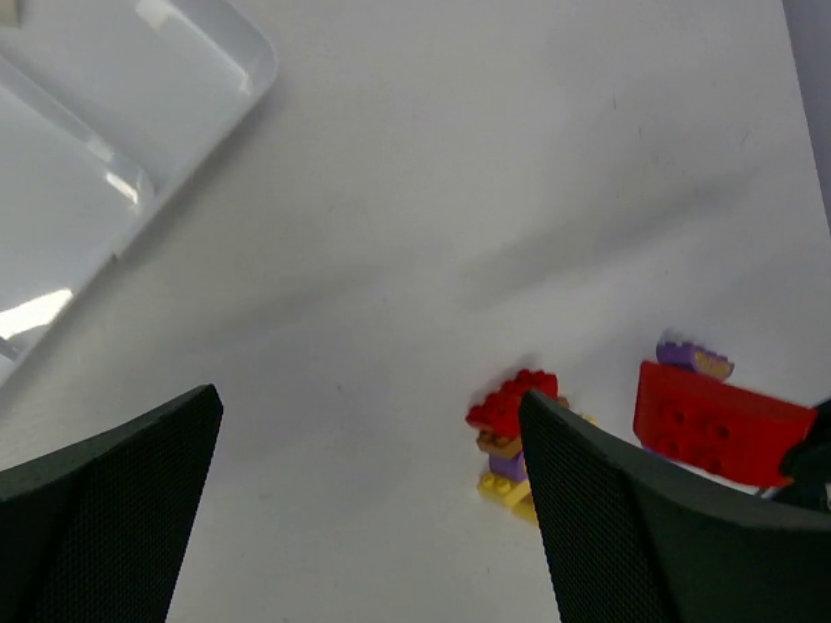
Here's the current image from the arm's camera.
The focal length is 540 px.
What horizontal direction, left or right, takes the red lego @ (x=735, y=433) to the white tray @ (x=88, y=109) in this picture? left
Would going 40 millimetres forward leave the gripper's fingertips short of the red lego @ (x=735, y=433)? No
If the red lego @ (x=735, y=433) is your reference, is the white tray @ (x=88, y=109) up or down in this image? up
